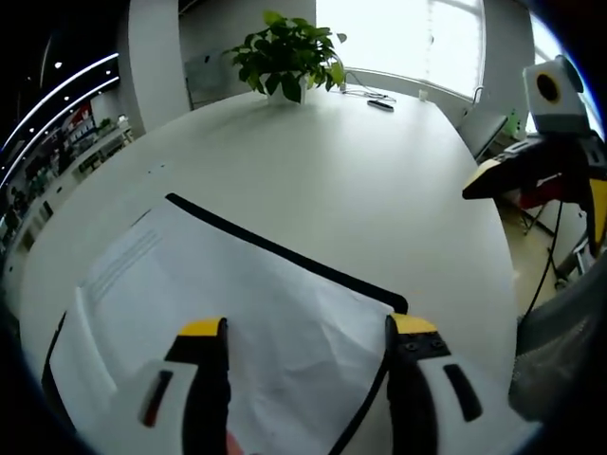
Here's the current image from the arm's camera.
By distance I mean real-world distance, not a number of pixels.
Query: I'm wondering how far pixel (253, 347) is from pixel (262, 383). Reply in plain English.
Result: Just about 2.5 cm.
Query: Let me know the depth of pixel (403, 325). Reply in plain English.
Result: Close to 8.6 cm.
Query: Which is closer to the camera if you compare pixel (253, 347) and pixel (303, 174)? Reply in plain English.
Result: Pixel (253, 347) is closer.
Query: Compute the depth of pixel (163, 318) in camera coordinates. Reply in plain English.
Result: It's 11.4 cm away.
Query: I'd like the distance from the camera to pixel (431, 303). Reply in plain English.
Result: Approximately 13.1 cm.
Query: So which is further, pixel (241, 273) or pixel (262, 383)? Reply in plain English.
Result: That's pixel (241, 273).
